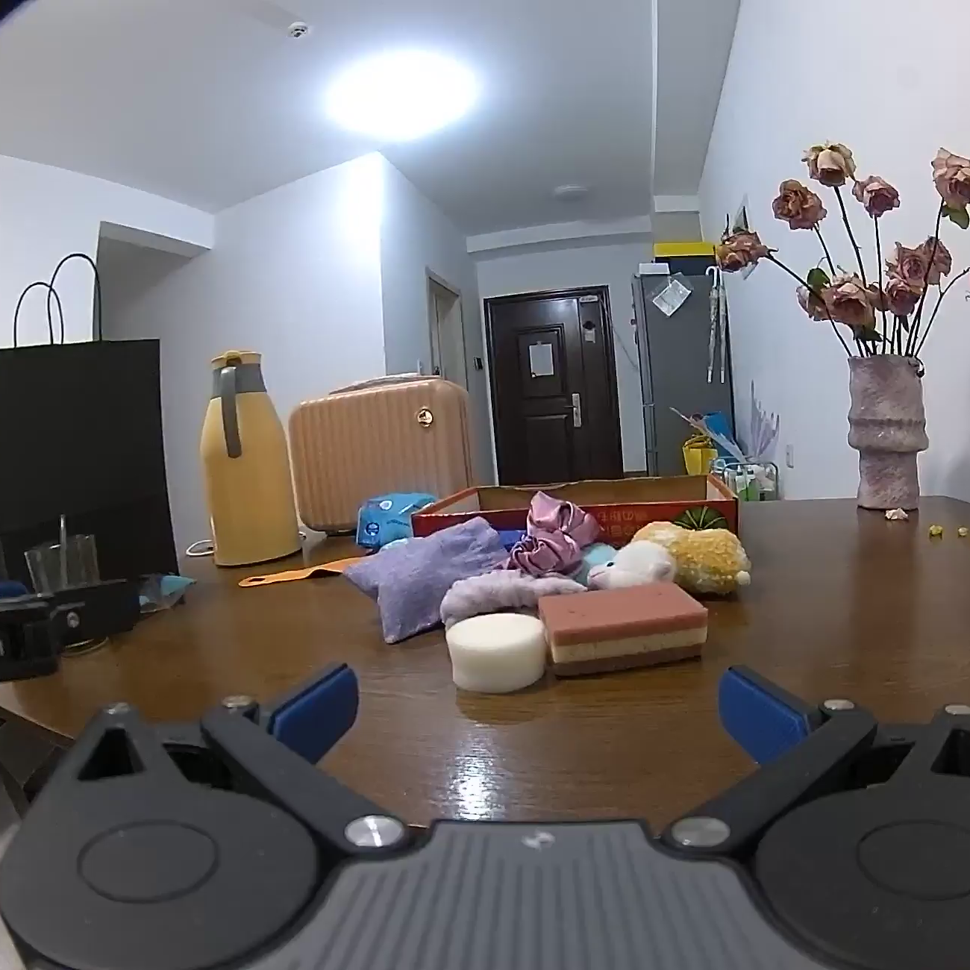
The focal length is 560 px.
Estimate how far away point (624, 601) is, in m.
0.36
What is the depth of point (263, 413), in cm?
71.8
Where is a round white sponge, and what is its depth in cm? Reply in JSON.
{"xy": [496, 650], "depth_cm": 31.7}
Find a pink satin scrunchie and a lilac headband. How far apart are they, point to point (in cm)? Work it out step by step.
Pink satin scrunchie: at (554, 534), depth: about 45.4 cm
Lilac headband: at (498, 594), depth: about 39.2 cm
Offset across the image: about 5.9 cm
Depth offset = 45.4 - 39.2 = 6.2 cm
Total distance = sqrt(offset across the image^2 + depth offset^2) = sqrt(5.9^2 + 6.2^2) = 8.6 cm
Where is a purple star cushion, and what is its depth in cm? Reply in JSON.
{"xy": [427, 579], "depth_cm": 44.2}
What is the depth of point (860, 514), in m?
0.73
